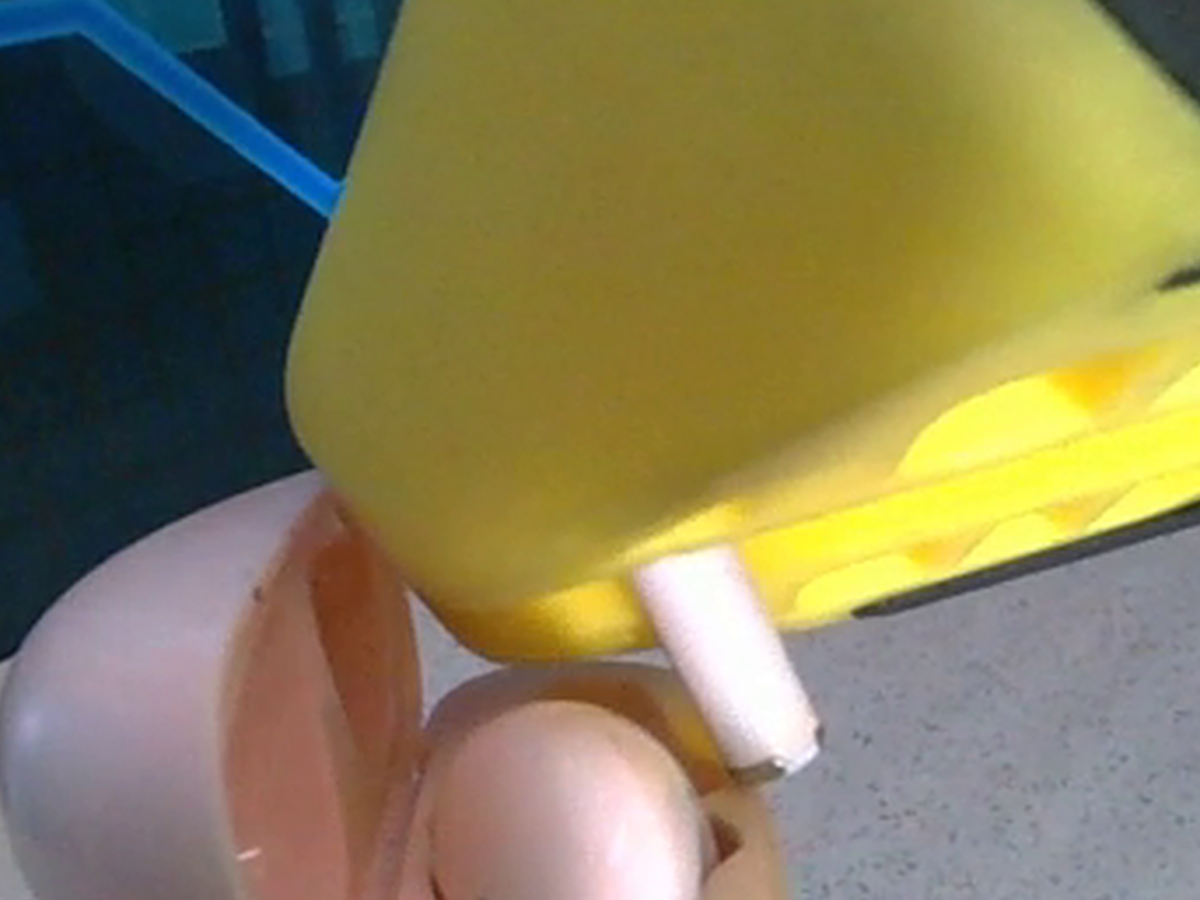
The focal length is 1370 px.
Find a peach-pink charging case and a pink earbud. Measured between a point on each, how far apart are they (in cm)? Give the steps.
Peach-pink charging case: at (215, 740), depth ≈ 5.5 cm
Pink earbud: at (565, 817), depth ≈ 5.8 cm
Difference in the image plane ≈ 1.5 cm
Depth difference = 5.8 − 5.5 = 0.3 cm
Straight-line distance = √(difference in the image plane² + depth difference²) = √(1.5² + 0.3²) = 1.5 cm
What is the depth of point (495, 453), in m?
0.058
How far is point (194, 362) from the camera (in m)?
0.643
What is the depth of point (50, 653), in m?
0.061
